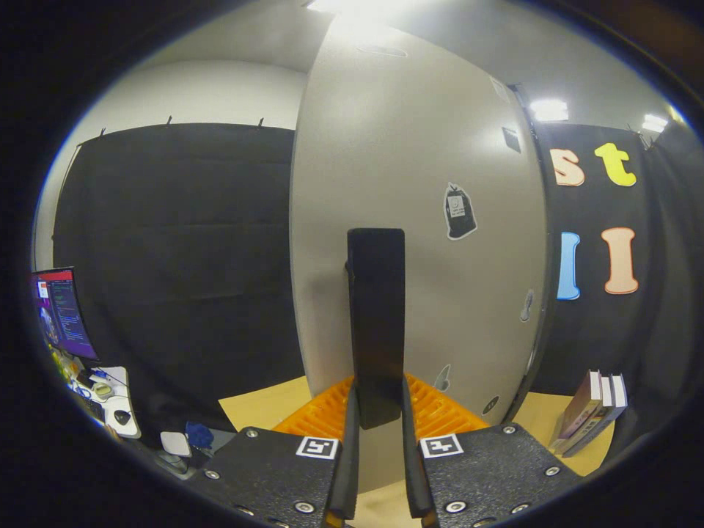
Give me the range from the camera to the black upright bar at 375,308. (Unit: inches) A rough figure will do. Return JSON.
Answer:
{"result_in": 4}
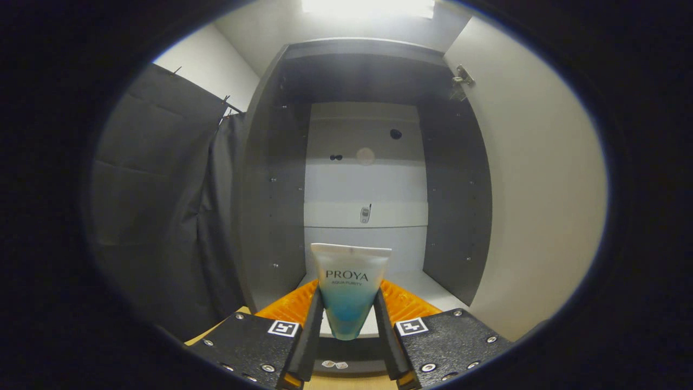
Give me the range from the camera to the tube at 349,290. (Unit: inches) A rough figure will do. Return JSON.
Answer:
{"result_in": 4}
